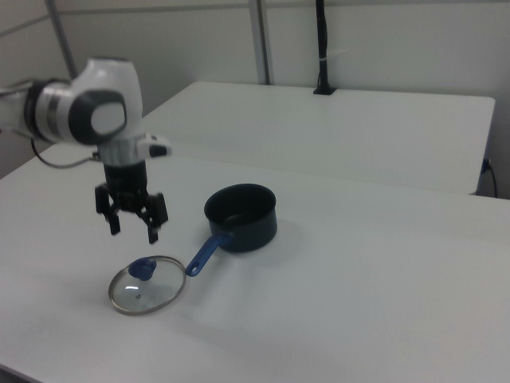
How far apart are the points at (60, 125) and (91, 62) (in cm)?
12.7
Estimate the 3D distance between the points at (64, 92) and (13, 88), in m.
0.100
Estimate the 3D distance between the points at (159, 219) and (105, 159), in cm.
14.7
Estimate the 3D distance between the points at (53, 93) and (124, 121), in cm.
11.6
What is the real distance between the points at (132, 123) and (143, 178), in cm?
11.1
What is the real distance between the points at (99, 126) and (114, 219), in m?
0.264
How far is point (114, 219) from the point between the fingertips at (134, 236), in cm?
5.3
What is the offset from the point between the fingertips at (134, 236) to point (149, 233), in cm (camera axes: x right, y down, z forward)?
3.8, -1.0, -3.7
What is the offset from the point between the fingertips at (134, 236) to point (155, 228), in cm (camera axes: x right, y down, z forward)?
4.9, -1.8, -3.1
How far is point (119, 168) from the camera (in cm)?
87.1
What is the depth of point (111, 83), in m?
0.790
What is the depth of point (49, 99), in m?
0.751
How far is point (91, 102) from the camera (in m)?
0.743
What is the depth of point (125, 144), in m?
0.846
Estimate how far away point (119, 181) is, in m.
0.877
